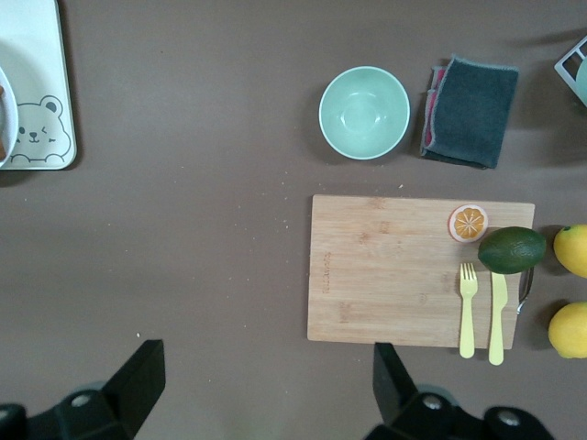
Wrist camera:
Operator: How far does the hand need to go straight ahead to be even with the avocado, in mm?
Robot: Still 310 mm.
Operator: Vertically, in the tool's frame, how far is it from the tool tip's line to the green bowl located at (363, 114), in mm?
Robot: Target offset 173 mm up.
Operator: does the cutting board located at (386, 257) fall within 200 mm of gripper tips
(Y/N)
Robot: N.
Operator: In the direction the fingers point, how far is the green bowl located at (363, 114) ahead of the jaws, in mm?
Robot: Roughly 365 mm.
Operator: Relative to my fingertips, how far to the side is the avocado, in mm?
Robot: About 304 mm to the right, I think.
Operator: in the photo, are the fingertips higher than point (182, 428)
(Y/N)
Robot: Y.
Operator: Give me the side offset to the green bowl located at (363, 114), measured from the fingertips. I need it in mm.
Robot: Roughly 111 mm to the right.
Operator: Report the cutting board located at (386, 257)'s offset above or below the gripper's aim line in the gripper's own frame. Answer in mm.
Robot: You'd move 39 mm down.
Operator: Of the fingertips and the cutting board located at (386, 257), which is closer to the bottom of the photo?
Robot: The fingertips are nearer the bottom of the photo than the cutting board located at (386, 257).
